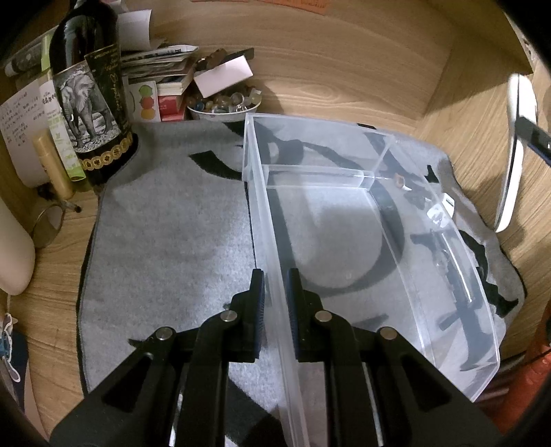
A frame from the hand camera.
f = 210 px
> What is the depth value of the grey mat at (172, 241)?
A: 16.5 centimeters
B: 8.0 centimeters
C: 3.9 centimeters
A
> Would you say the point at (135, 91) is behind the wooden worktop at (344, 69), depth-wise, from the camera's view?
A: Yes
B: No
B
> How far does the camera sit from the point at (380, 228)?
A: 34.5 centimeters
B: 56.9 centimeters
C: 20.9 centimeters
C
